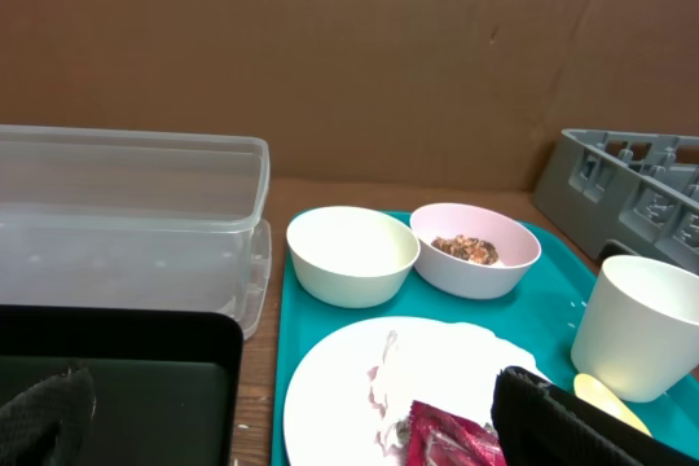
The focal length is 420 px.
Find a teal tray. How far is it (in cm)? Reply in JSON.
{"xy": [533, 317], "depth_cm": 36.9}
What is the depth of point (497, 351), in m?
0.299
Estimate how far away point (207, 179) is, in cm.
44.9
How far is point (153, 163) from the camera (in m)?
0.438
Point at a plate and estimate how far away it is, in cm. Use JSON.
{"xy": [458, 355], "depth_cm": 30.8}
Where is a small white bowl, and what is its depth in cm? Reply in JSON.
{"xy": [355, 250], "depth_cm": 42.5}
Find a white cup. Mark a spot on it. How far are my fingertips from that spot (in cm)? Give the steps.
Where the fingertips would meet: at (290, 383), depth ≈ 9.5 cm
White cup: at (640, 344), depth ≈ 26.8 cm
Ahead = object depth - fingertip depth = 26.8 - 9.5 = 17.3 cm
Right of the fingertips ≈ 22.4 cm
Down from the fingertips ≈ 3.8 cm
Straight-line distance = √(ahead² + right² + down²) = √(17.3² + 22.4² + 3.8²) = 28.6 cm
